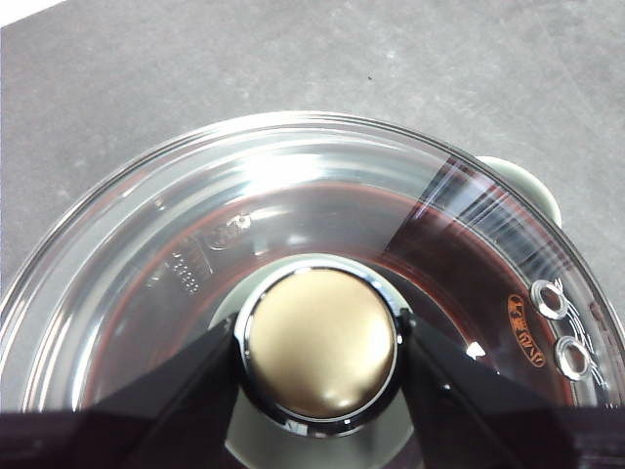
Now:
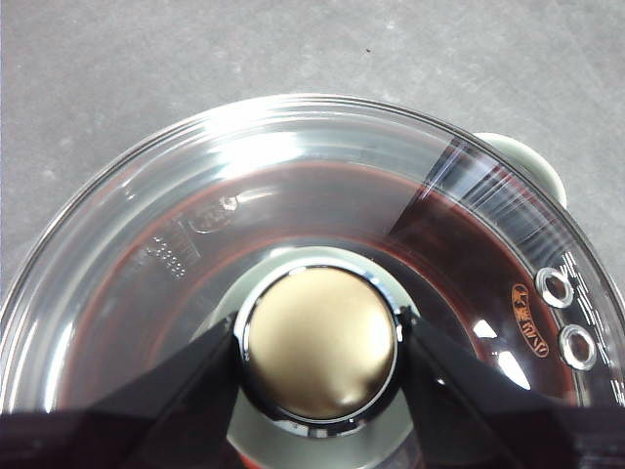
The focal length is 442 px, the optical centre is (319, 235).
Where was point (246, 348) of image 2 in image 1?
moved
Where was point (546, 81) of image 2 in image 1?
[539, 107]
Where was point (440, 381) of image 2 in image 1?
on the gripper
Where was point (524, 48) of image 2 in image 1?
[518, 76]
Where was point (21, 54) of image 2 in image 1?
[38, 79]
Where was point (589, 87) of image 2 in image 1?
[580, 113]
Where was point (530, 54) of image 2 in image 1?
[524, 82]
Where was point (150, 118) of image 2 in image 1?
[162, 141]
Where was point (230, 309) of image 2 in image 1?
moved
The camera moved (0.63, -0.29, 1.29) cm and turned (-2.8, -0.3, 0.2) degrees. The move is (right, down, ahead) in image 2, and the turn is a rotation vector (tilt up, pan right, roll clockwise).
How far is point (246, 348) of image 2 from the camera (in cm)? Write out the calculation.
Same point in image 1: it moved, so can't triangulate
Estimated depth ≈ 11.4 cm
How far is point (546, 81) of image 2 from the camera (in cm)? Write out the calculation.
Same point in image 1: (539, 107)
Lens distortion: small
With the camera's turn undone = (539, 107) rotated by (2.8, 0.3, -0.2) degrees = (545, 82)
Disparity in x = 545 - 546 = -1 px, too small to triangulate
Estimated depth ≈ 41.4 cm
